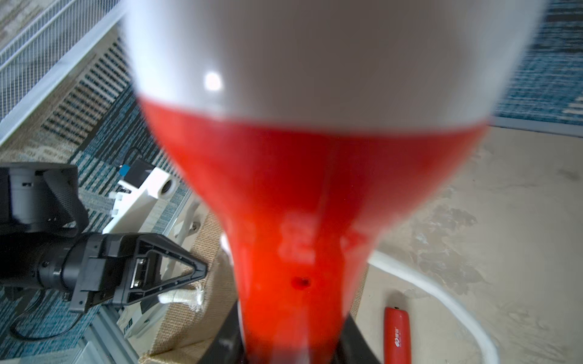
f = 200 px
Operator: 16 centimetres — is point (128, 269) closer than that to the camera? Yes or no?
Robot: no
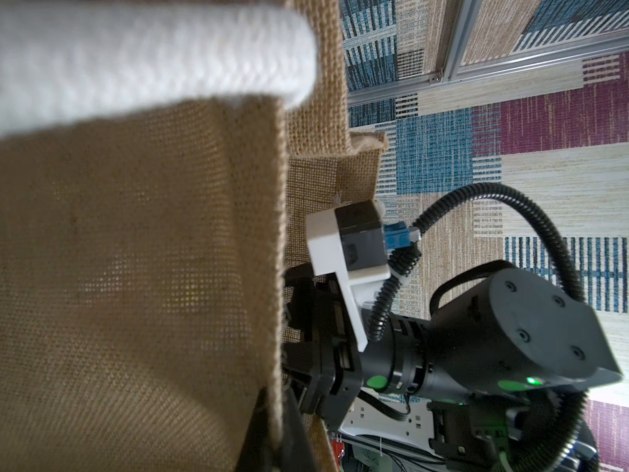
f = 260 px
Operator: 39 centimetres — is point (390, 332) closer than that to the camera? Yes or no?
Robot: yes
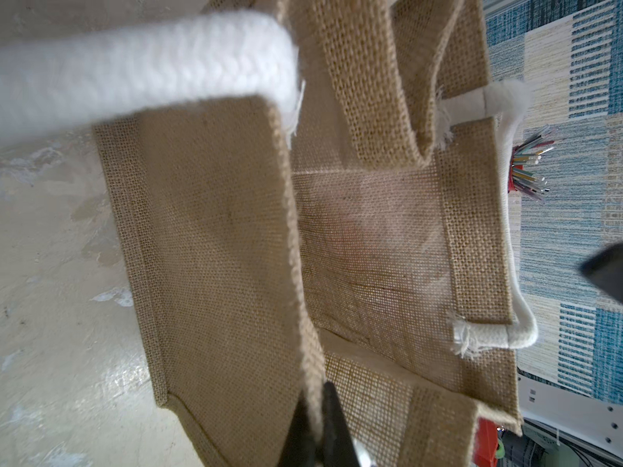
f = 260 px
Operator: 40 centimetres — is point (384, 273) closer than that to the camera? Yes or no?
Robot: yes
